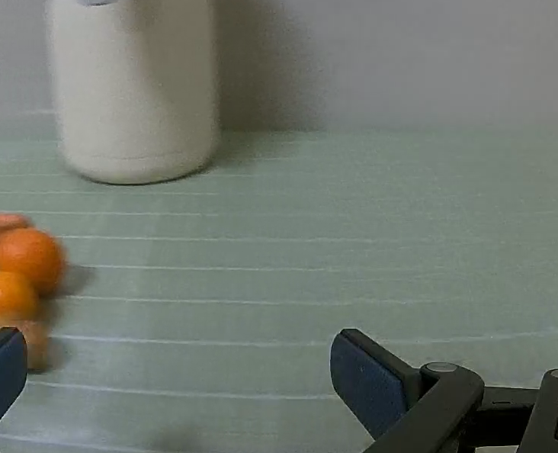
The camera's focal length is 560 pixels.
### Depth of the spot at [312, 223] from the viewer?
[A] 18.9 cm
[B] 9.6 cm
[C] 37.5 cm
C

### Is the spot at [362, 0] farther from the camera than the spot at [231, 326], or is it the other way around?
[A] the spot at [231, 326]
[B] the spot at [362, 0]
B

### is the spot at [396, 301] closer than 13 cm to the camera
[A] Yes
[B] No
B

